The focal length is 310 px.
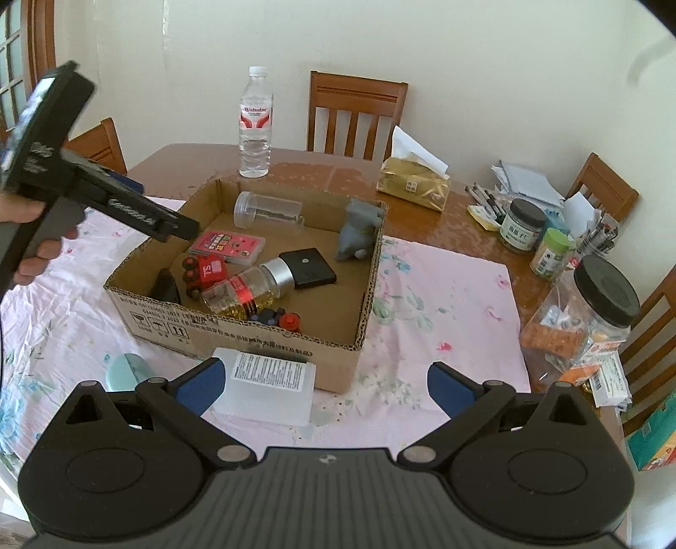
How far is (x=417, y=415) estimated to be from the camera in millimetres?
274

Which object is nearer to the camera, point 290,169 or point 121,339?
point 121,339

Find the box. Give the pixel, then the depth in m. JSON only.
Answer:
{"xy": [237, 334], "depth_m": 0.244}

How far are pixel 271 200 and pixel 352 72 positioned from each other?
1006 mm

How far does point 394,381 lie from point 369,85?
1.15m

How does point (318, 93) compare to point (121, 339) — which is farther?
point (318, 93)

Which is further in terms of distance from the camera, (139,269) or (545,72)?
(545,72)

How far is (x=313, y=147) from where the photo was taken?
1237 millimetres

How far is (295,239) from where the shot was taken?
426 mm

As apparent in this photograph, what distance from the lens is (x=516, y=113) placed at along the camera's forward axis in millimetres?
1002

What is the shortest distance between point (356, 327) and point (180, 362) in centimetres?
18.6

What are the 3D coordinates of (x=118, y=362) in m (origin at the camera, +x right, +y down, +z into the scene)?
(-0.209, 0.072, 0.257)

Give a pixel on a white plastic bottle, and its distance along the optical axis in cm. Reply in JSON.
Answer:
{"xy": [268, 390], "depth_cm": 22.1}

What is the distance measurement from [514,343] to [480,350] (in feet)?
0.18

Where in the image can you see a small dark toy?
[275, 318]

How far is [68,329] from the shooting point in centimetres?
29.0

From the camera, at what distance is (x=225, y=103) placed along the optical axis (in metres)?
1.20

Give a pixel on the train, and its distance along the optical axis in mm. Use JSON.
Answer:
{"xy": [206, 267], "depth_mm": 324}

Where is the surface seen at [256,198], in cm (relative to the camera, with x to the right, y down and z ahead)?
(-9.7, -12.3, 40.4)

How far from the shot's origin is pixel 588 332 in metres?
0.24

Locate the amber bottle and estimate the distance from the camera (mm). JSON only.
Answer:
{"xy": [247, 291], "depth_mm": 289}

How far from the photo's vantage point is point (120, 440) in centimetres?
5.2
